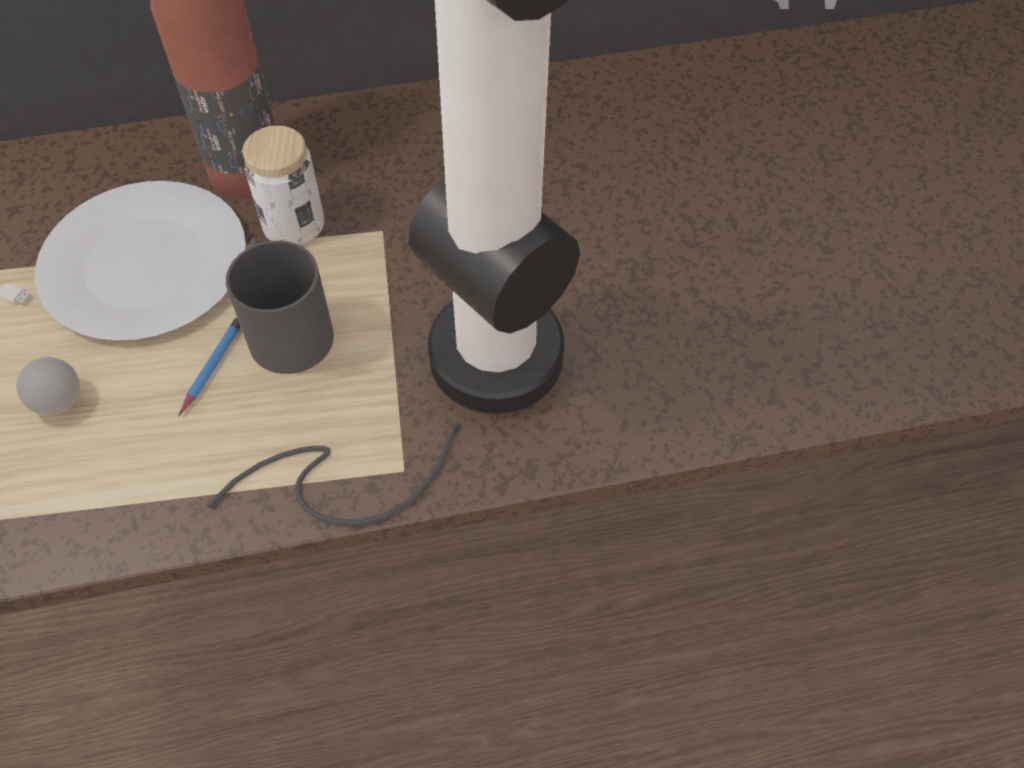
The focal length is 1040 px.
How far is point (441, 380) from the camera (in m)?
1.021
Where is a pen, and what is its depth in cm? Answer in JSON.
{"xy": [211, 364], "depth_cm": 104.7}
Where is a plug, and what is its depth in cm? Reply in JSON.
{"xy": [14, 293], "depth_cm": 109.7}
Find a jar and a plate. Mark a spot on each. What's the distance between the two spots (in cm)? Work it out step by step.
Jar: at (283, 184), depth ≈ 106.0 cm
Plate: at (138, 260), depth ≈ 112.9 cm
Difference in the image plane ≈ 18.6 cm
Depth difference = 112.9 − 106.0 = 6.9 cm
Straight-line distance = √(difference in the image plane² + depth difference²) = √(18.6² + 6.9²) = 19.8 cm
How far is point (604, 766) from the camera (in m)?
1.757
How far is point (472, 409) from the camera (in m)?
1.024
